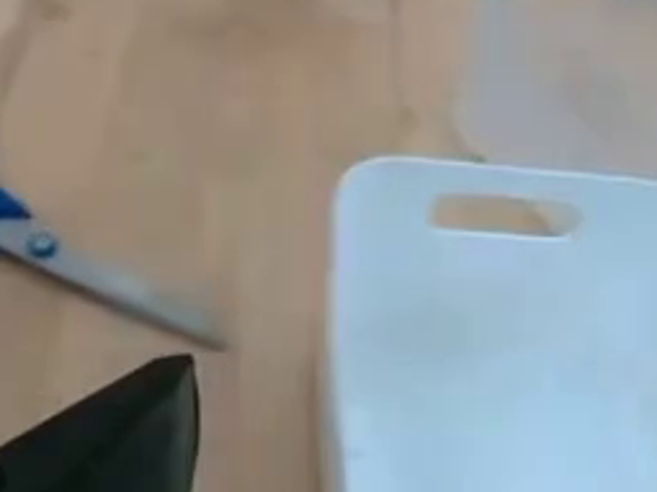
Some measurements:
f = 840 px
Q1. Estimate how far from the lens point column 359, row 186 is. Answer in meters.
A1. ~0.271m

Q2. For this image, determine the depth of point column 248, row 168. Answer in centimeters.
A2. ~37.9cm

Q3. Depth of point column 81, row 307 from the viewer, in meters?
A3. ~0.314m

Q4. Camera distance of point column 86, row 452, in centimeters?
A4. ~7.6cm

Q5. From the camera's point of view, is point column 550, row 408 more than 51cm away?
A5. no

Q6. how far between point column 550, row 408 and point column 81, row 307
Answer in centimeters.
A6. ~18.1cm

